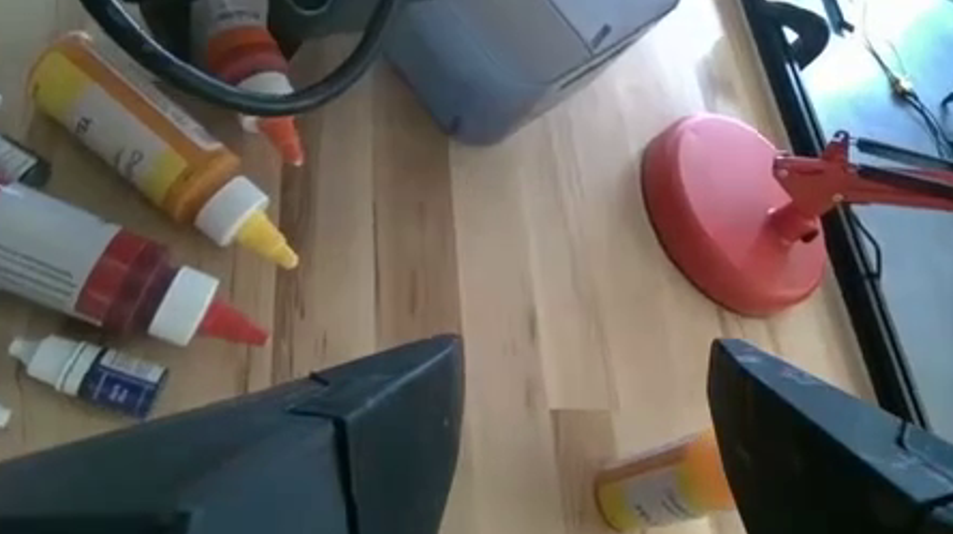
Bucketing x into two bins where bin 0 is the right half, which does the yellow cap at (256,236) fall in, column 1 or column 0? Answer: column 1
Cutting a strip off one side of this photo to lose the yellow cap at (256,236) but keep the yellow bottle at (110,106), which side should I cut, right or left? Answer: right
